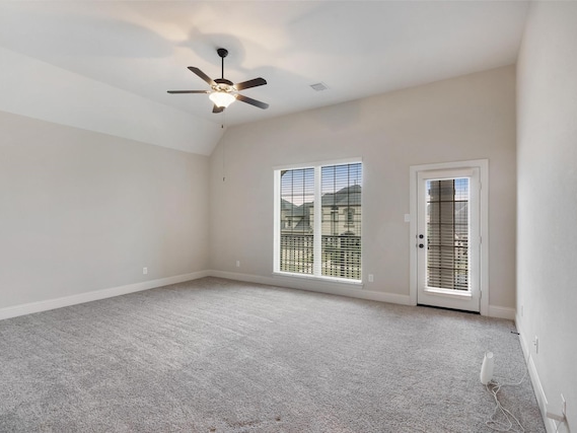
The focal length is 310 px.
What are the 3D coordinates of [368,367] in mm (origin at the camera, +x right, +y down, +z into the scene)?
(707, 1337, 2736)

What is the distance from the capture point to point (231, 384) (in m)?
2.46

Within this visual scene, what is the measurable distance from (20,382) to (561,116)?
4222 millimetres

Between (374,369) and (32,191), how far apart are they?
4.92 m

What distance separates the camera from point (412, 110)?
4.62 metres

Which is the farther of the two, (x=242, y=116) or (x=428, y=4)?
(x=242, y=116)

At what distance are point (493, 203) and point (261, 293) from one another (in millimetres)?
3741

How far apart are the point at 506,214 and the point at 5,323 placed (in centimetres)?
646

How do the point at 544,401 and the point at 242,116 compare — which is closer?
the point at 544,401

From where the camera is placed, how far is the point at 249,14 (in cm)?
292

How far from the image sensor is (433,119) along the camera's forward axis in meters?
4.47

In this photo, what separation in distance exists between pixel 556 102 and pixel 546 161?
0.45 metres

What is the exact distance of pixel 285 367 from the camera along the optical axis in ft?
8.98

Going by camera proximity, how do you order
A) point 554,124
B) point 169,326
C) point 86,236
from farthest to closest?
point 86,236 > point 169,326 > point 554,124

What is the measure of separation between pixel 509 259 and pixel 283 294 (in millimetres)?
3307

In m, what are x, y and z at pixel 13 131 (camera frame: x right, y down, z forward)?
(-3.69, -1.14, 4.14)

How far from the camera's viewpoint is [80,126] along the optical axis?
4801 millimetres

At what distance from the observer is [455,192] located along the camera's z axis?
4.38m

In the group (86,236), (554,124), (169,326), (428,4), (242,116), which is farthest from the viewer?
(242,116)

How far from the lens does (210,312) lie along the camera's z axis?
4298mm

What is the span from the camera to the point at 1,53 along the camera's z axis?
3530mm

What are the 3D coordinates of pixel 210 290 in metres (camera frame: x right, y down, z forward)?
(-1.42, 1.34, 5.59)

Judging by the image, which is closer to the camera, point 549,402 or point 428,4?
point 549,402
